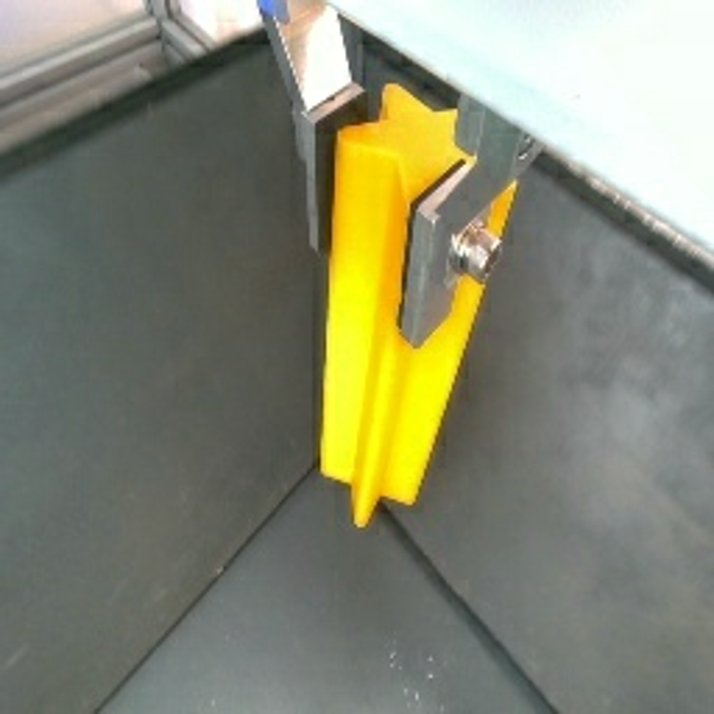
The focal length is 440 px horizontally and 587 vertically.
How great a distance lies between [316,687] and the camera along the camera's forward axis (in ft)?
0.892

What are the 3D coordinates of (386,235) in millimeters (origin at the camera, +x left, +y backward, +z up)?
(-12, -142, 30)

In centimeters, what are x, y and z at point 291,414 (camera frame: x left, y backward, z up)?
(4.1, -31.6, -2.9)

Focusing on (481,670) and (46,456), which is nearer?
(46,456)

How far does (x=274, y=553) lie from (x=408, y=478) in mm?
128

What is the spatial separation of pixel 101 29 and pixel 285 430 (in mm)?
606

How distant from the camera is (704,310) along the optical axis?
0.779 ft

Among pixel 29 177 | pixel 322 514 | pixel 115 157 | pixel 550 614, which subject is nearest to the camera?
pixel 29 177

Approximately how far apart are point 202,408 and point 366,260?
169mm

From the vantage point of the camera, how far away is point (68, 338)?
0.233 metres

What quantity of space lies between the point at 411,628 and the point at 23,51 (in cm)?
72.6

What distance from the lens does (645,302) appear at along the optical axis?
249 millimetres

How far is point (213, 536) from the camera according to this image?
0.287 metres

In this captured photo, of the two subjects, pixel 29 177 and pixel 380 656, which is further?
pixel 380 656

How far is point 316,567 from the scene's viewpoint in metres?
0.304

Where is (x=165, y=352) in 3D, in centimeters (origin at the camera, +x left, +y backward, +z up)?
(11.0, -26.3, 0.3)

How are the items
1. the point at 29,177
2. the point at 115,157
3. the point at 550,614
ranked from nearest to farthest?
1. the point at 29,177
2. the point at 115,157
3. the point at 550,614

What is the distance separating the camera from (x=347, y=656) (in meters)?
0.281

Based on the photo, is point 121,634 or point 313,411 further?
point 313,411

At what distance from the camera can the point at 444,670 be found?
0.281 meters

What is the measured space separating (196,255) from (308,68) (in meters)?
0.167

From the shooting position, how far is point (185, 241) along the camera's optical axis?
10.45 inches

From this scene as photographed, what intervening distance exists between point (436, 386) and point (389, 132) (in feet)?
0.268
